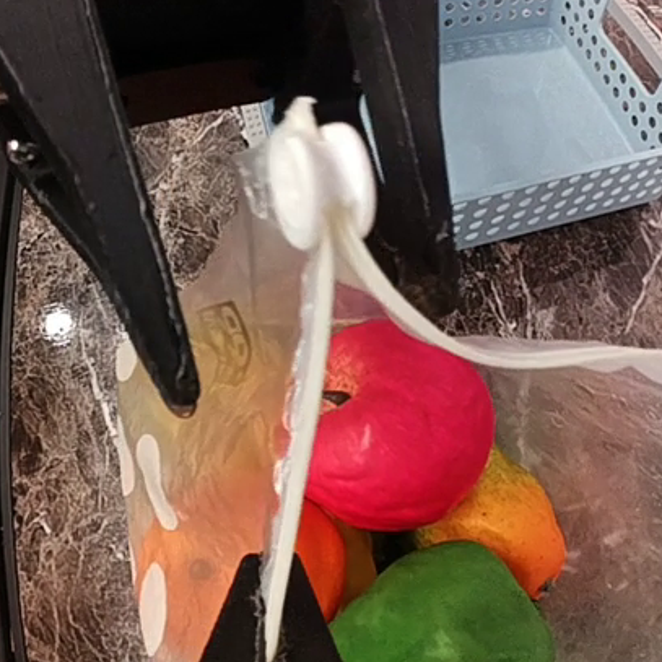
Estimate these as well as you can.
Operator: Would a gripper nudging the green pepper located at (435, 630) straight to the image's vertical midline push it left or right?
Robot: left
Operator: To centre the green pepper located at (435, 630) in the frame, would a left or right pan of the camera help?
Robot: right
